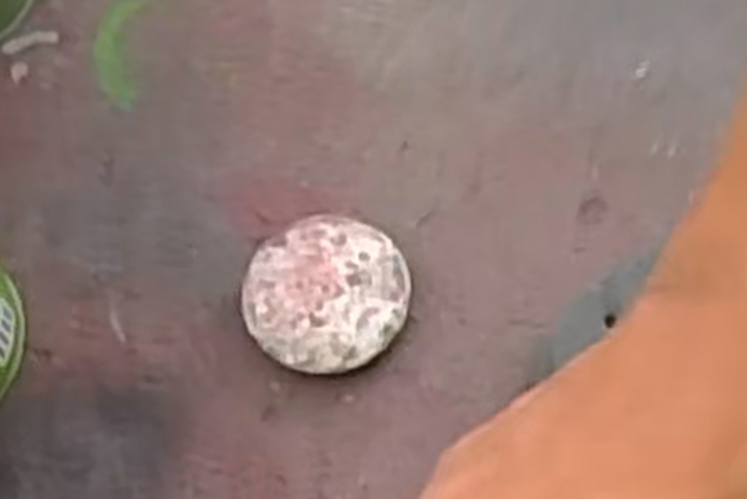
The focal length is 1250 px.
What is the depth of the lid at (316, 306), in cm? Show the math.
Opposite edges: (239, 293), (413, 293)
Physical span ~ 8.2 cm
Span in the image = 413 - 239 = 174 px
Distance = focal length * physical span / span in the image = 1250 * 8.2 / 174 = 58.9 cm
